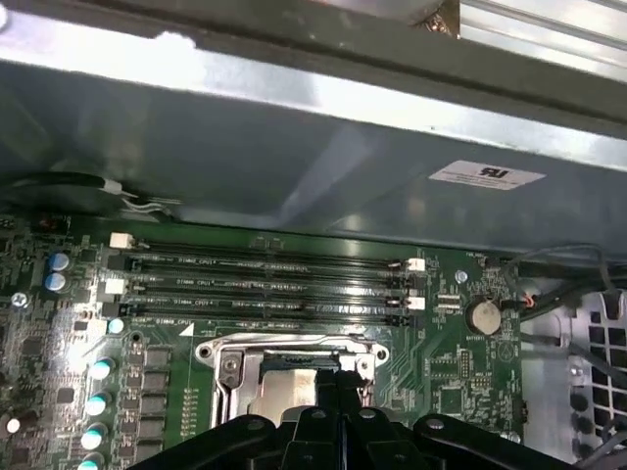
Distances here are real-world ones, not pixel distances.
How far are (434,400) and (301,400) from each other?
0.258 ft

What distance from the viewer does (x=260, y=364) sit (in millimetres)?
190

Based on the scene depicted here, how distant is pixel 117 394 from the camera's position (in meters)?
0.177

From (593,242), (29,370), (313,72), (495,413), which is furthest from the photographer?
(495,413)

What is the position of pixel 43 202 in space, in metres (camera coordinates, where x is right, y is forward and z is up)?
(-0.116, 0.166, 0.016)

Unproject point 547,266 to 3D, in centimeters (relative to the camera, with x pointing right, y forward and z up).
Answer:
(16.6, 27.1, -1.9)

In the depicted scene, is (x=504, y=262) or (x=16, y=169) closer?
(x=16, y=169)

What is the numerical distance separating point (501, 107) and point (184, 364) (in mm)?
172

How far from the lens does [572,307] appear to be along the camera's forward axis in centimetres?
27.3

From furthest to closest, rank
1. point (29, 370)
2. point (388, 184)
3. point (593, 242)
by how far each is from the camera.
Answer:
point (593, 242)
point (29, 370)
point (388, 184)

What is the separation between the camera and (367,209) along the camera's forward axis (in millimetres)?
157

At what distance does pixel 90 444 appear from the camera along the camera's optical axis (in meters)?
0.165

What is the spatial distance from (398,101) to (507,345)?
0.222 m

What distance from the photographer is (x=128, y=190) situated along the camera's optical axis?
0.503 feet

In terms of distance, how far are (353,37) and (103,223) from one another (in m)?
0.166

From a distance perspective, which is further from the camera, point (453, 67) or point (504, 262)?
point (504, 262)

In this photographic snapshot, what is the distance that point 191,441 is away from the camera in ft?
0.311

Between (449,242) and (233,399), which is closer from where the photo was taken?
(233,399)

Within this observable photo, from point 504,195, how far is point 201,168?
0.102 meters

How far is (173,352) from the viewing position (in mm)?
186

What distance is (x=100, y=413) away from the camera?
0.569ft

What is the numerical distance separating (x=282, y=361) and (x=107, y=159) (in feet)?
0.406

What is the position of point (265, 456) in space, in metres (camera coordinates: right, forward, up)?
(-0.012, 0.100, -0.056)
